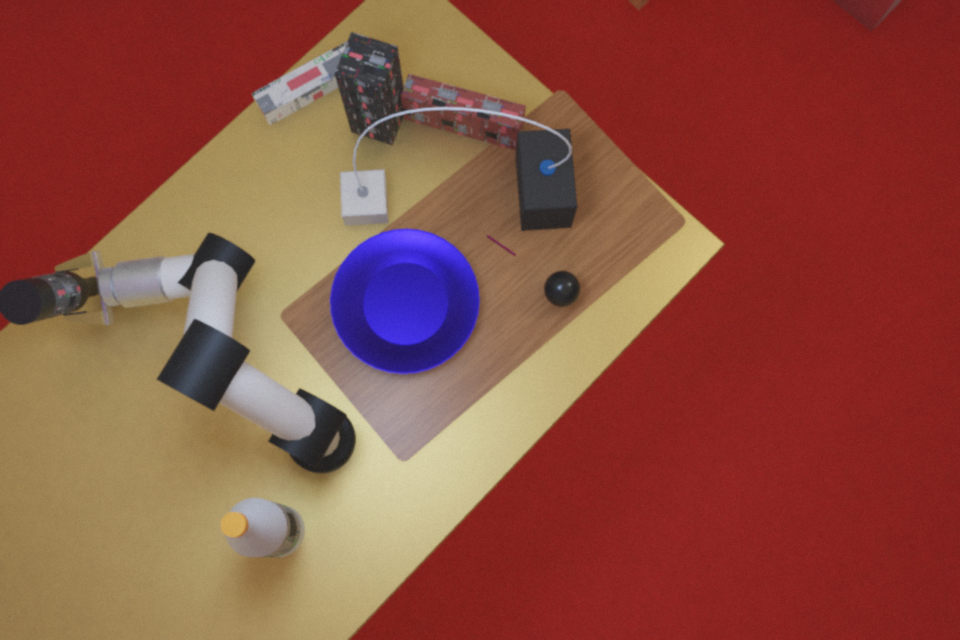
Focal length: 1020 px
**Need depth of the box at pixel (462, 120) from the camera.
A. 1.60 meters
B. 3.43 meters**
A. 1.60 meters

**How far away does the point at (299, 528) sit from the point where this was shot?
A. 5.62 meters
B. 2.88 meters
C. 1.47 meters**
C. 1.47 meters

**Tell me if the ball at pixel (562, 288) is beyond 0.8 meters from the camera.
A. Yes
B. No**
A. Yes

**Relative to the camera, is the plate at pixel (404, 301) farther off than the bottle at pixel (263, 528)?
A. No
B. Yes**
B. Yes

